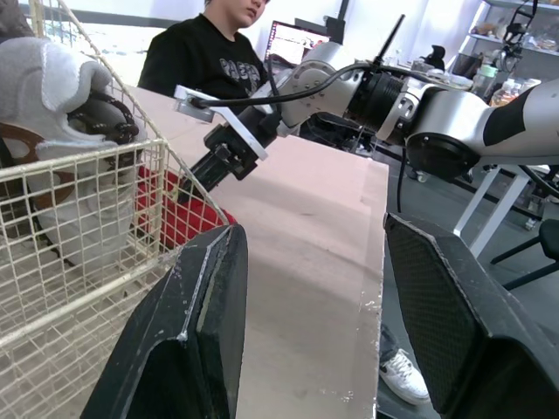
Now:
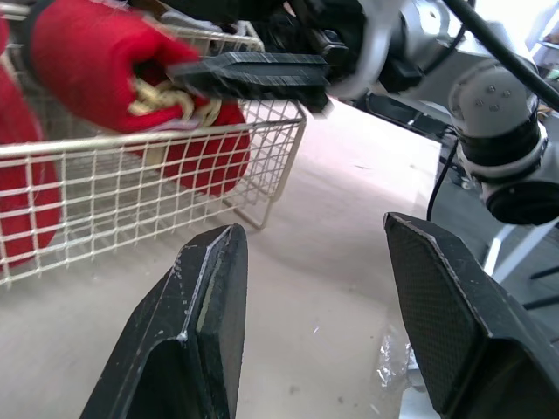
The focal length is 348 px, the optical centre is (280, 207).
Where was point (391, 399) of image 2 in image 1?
out of view
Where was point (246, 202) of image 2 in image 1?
hidden
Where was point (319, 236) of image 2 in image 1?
[263, 334]
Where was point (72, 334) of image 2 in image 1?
out of view
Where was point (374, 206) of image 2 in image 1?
[321, 273]
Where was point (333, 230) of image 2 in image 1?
[278, 320]
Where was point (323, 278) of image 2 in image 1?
[269, 393]
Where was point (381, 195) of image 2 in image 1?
[328, 257]
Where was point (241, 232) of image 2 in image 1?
on the gripper
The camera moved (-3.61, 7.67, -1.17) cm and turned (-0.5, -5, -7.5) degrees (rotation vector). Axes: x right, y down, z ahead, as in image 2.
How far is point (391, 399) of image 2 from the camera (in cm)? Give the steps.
In image 1: out of view, so can't triangulate
Estimated depth ≈ 19.2 cm
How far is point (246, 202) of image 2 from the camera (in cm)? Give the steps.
In image 1: hidden, so can't triangulate
Estimated depth ≈ 30.4 cm
